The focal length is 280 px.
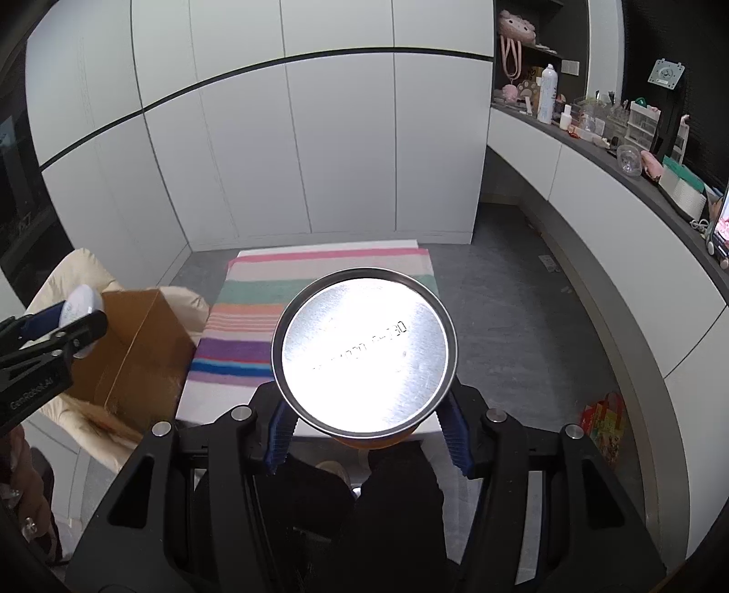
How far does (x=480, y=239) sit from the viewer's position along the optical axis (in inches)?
61.78

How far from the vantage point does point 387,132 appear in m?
1.136

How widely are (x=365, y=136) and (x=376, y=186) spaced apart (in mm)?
265

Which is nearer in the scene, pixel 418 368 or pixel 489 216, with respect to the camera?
pixel 418 368

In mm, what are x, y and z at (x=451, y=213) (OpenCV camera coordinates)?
(458, -408, 1415)

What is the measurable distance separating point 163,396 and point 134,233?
120.3 cm

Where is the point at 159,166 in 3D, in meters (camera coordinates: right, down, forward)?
(-1.216, -0.728, 1.217)

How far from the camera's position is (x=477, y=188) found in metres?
1.295

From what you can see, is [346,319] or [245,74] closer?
[346,319]

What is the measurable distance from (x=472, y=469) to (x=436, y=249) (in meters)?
1.525

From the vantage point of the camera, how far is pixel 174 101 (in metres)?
0.958

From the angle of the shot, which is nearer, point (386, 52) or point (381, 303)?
point (381, 303)

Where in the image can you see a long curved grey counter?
(638, 237)

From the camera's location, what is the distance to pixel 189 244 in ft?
5.334

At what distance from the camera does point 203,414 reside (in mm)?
447

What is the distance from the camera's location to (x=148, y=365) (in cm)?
39.1

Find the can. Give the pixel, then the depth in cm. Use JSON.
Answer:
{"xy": [365, 356], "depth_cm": 7.8}

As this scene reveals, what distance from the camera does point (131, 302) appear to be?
1.538 ft

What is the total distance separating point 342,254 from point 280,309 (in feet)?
0.789
